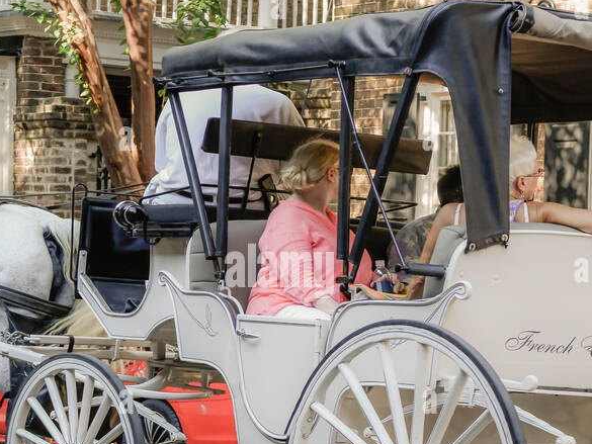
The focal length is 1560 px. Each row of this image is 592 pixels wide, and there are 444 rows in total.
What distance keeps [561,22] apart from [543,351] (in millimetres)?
1224

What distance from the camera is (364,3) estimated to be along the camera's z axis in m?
15.6

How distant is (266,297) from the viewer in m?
6.57

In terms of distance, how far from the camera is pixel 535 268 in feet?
19.0

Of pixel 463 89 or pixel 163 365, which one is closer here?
pixel 463 89

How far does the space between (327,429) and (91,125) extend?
41.3ft

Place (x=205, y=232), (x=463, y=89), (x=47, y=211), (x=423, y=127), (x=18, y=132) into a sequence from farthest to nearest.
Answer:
(x=18, y=132) → (x=423, y=127) → (x=47, y=211) → (x=205, y=232) → (x=463, y=89)

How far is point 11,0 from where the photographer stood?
1765 cm

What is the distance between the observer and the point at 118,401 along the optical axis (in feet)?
22.3

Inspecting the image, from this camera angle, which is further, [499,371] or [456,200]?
[456,200]

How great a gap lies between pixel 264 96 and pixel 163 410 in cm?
253

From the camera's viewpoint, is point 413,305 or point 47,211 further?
point 47,211

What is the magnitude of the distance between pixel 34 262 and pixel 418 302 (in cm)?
342

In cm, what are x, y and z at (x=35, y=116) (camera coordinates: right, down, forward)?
(-302, -122, 1811)

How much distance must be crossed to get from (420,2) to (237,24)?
4128 millimetres

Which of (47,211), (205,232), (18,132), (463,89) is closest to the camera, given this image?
(463,89)

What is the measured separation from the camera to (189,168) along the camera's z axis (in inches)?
276

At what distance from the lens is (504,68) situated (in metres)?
5.75

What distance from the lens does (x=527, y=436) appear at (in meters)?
6.39

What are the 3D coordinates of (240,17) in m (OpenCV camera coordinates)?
(-0.67, -2.46, 18.93)

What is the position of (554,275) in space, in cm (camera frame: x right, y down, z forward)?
(96, 20, 583)

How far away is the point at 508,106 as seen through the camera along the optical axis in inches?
225

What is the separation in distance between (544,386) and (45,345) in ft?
10.5
